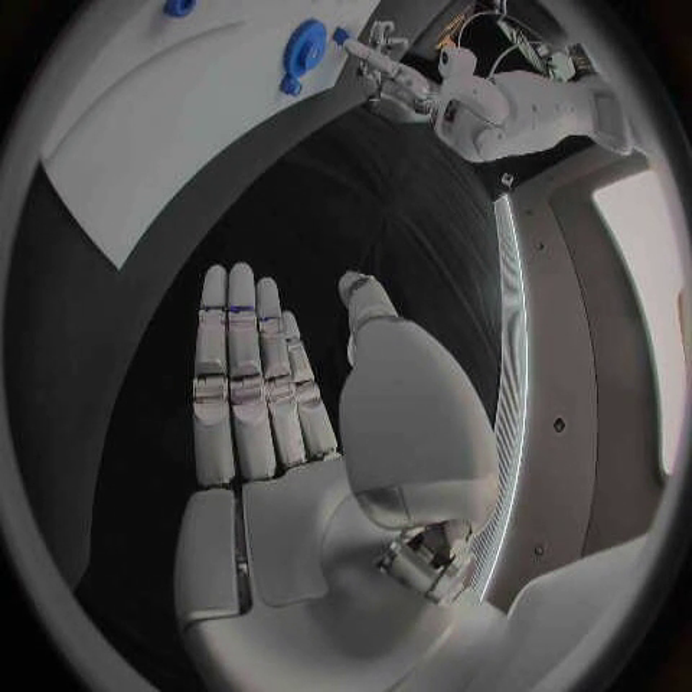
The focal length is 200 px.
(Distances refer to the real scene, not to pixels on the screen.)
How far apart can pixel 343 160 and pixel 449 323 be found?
791 mm

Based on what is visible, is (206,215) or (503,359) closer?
(206,215)

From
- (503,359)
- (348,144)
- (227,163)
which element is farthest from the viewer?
(503,359)

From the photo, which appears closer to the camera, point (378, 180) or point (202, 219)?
point (202, 219)

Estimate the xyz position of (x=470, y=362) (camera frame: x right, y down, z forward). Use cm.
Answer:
(72.6, 7.7, 94.5)

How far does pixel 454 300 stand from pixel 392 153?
77.5 centimetres

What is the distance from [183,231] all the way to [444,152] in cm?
218.9

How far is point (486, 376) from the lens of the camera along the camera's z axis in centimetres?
103.4

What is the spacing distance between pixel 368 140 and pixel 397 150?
9.76 inches

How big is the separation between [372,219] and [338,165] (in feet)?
0.793

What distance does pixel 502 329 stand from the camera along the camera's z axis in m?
1.274

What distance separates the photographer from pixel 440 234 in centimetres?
99.1

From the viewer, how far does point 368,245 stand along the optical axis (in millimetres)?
695

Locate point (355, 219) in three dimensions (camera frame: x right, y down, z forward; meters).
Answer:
(0.054, -0.384, 0.680)

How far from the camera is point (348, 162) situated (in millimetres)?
708

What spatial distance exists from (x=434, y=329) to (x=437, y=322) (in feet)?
0.150

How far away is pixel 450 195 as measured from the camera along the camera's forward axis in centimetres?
119.1

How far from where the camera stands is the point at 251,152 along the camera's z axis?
8.09 inches

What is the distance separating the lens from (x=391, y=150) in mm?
899

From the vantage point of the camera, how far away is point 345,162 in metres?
0.699

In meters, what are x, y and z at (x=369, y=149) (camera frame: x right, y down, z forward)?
(0.147, -0.815, 0.803)

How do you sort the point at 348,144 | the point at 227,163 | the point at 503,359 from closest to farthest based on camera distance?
the point at 227,163, the point at 348,144, the point at 503,359
